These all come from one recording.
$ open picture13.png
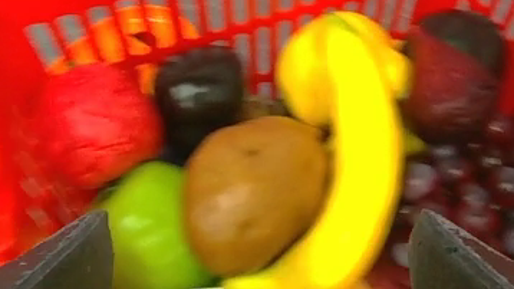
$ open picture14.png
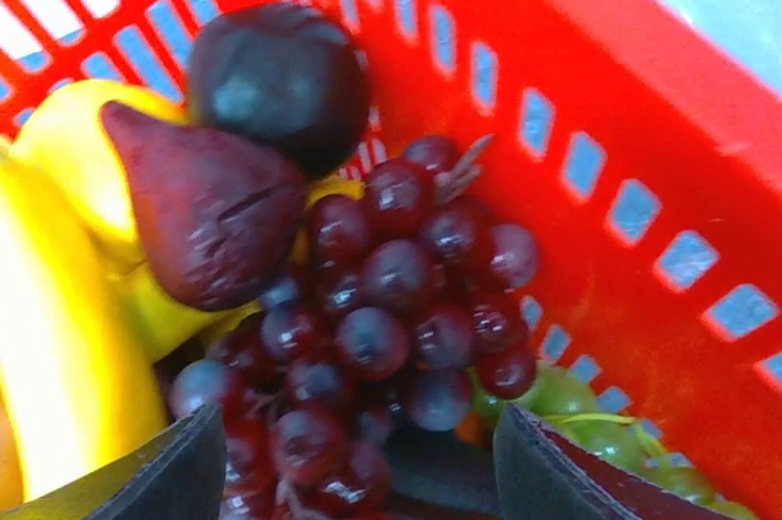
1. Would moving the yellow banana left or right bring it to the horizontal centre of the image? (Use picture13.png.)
Left.
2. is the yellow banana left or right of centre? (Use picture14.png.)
Left.
